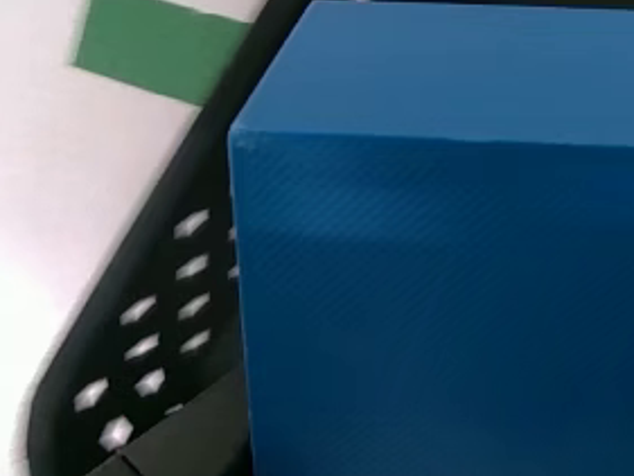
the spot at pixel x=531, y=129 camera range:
6.2 centimetres
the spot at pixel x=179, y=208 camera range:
17.8 centimetres
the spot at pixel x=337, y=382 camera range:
7.1 centimetres
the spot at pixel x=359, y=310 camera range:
6.7 centimetres
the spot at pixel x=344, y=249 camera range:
6.5 centimetres
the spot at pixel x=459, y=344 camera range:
6.7 centimetres
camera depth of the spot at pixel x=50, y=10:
25.6 centimetres
